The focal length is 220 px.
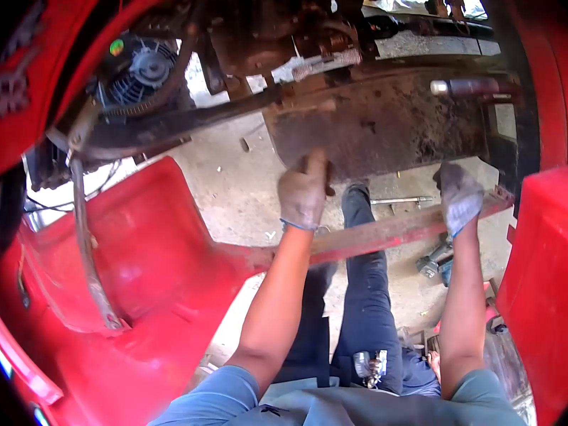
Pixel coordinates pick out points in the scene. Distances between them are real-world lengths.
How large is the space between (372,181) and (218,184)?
0.711m

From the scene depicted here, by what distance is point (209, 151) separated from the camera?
0.947 meters

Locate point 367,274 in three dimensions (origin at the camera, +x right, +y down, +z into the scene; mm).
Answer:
(218, 164, 533)

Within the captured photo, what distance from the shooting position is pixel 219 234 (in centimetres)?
116.1

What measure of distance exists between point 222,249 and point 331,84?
0.524m

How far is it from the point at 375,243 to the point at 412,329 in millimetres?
1378

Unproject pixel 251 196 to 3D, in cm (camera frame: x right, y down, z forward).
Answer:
(-15.5, -7.8, 102.9)

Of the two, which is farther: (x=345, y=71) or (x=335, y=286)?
(x=335, y=286)

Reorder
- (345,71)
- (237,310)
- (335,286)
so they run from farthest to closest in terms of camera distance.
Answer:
(335,286), (345,71), (237,310)

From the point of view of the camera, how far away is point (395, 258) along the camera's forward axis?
98.5 centimetres

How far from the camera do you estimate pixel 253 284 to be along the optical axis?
1.458 ft

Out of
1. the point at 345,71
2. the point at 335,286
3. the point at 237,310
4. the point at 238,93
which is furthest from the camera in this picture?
the point at 335,286

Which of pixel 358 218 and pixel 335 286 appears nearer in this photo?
pixel 358 218

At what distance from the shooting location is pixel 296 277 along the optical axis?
0.338 metres

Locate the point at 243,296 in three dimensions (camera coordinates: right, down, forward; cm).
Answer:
(-8.3, 16.9, 41.7)

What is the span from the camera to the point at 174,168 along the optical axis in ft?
1.660

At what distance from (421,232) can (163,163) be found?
63.0 cm

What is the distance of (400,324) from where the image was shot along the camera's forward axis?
125.3 cm

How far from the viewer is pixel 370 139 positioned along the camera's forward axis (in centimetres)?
51.9

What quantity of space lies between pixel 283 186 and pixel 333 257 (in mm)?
221

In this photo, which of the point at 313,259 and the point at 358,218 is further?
the point at 358,218

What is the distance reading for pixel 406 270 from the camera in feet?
3.353

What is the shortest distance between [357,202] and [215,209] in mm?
711
